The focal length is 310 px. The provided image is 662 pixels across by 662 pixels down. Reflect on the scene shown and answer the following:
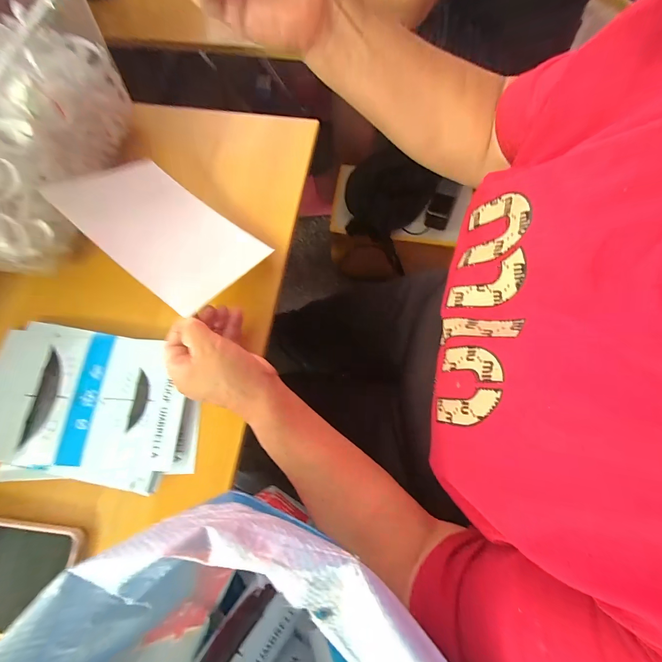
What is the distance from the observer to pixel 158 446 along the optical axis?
279 mm

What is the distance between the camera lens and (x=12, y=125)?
10.59 inches

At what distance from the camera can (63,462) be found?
0.274m

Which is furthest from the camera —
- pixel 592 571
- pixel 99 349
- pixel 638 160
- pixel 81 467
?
pixel 99 349

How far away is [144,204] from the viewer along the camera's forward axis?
319 millimetres

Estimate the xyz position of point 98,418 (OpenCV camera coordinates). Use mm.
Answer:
(-214, 81, 284)

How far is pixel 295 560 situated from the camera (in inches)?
5.45

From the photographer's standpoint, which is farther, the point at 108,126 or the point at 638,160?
the point at 108,126

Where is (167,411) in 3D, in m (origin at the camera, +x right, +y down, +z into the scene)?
(-0.153, 0.075, 0.288)

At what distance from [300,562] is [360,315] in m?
0.404

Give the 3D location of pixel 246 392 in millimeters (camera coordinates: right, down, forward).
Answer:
(-65, 48, 240)

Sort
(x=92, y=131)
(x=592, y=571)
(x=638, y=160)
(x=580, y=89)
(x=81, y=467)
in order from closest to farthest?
(x=592, y=571) → (x=638, y=160) → (x=580, y=89) → (x=81, y=467) → (x=92, y=131)

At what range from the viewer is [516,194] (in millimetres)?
196

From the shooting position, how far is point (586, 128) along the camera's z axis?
17.6cm

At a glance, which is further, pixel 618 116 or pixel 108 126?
pixel 108 126

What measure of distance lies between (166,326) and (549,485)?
0.333 metres

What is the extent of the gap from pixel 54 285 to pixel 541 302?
452 mm

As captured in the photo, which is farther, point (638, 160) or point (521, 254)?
point (521, 254)

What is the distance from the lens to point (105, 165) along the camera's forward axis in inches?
14.56

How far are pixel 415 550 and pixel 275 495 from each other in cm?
12.0

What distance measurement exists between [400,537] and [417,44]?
0.372m

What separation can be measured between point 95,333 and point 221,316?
5.41 inches

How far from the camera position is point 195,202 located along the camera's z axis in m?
0.344
